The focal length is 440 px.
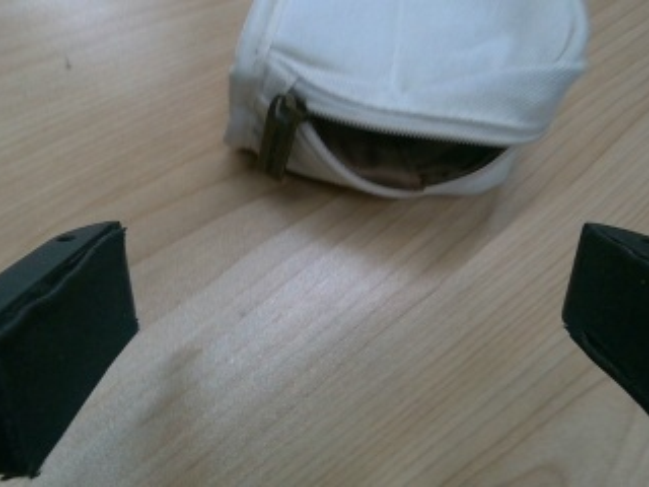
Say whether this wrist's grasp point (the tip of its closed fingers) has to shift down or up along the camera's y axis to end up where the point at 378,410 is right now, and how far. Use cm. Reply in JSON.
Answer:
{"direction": "down", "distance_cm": 3.7}

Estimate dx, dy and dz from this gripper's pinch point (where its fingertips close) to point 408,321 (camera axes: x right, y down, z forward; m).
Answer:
(0.015, 0.016, 0.016)

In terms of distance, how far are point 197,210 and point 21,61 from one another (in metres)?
0.100

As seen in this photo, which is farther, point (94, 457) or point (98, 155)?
point (98, 155)

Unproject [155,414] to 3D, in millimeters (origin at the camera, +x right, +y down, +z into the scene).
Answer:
(-43, 43, 110)

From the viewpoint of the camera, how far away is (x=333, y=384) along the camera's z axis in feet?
0.386

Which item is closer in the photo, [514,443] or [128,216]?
[514,443]

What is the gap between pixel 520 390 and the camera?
12.1 cm

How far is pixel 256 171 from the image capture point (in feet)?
0.495

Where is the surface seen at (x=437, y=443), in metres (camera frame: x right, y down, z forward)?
(0.029, 0.051, 0.113)

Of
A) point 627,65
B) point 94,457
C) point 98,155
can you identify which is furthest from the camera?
point 627,65

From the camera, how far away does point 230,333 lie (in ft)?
0.400

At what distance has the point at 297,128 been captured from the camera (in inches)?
4.88

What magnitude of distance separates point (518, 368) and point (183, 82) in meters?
0.153

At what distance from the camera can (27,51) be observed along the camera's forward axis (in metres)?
0.170

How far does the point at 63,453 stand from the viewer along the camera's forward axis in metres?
0.104

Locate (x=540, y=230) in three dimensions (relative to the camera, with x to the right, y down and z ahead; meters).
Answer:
(0.073, -0.004, 0.150)

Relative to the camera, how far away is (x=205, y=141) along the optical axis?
155 mm

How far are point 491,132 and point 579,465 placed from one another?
0.090 meters

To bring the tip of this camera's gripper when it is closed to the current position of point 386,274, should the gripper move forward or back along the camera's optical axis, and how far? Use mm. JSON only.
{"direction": "forward", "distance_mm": 23}

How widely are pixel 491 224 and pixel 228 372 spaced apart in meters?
0.097

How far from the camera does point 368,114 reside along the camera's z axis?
11.8cm

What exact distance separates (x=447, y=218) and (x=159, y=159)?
0.100m

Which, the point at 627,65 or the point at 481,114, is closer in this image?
the point at 481,114

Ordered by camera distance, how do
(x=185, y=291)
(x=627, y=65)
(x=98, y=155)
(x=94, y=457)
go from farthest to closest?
(x=627, y=65), (x=98, y=155), (x=185, y=291), (x=94, y=457)

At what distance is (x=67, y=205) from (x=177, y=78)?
6.6 cm

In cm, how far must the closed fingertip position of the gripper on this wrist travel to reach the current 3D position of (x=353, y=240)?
2.9
